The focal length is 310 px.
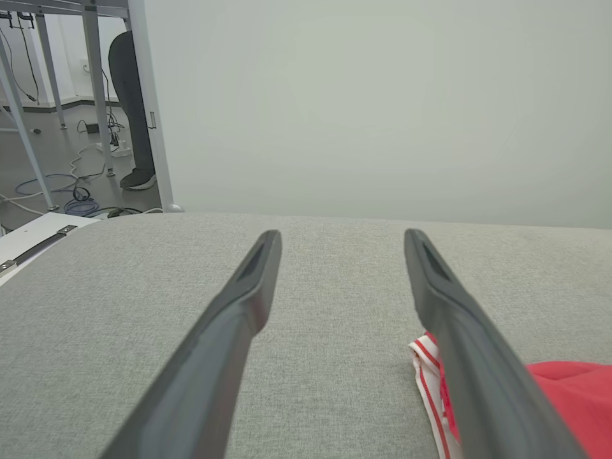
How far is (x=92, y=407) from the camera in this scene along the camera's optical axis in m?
0.231

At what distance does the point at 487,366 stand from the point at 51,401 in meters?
0.300

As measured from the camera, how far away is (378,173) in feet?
2.293

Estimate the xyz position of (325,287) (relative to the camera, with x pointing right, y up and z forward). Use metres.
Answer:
(0.022, -0.062, 0.338)

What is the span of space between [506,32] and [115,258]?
748mm

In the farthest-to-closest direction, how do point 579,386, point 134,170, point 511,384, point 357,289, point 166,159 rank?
point 134,170 → point 166,159 → point 357,289 → point 579,386 → point 511,384

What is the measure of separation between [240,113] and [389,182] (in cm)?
36.1

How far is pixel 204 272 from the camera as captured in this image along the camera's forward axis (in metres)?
0.358

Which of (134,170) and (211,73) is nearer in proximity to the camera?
(211,73)

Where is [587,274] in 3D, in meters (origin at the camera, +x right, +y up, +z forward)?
(0.369, -0.060, 0.375)

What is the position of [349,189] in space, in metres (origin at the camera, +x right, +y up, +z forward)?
(0.103, 0.095, 0.722)

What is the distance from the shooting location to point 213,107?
2.099 feet

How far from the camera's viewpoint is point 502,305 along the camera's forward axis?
0.321 meters

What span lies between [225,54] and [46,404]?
581 mm

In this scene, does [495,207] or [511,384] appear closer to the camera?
[511,384]

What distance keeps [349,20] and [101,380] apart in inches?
24.63

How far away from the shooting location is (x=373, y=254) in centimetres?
39.6

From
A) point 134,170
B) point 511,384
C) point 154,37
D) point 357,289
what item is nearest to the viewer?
point 511,384

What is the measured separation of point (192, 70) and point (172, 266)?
0.429 meters

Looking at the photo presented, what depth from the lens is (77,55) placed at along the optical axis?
8.544 feet

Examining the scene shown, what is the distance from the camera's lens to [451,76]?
58.5cm

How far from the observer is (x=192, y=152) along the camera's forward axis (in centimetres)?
69.3

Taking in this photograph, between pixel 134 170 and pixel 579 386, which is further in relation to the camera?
pixel 134 170
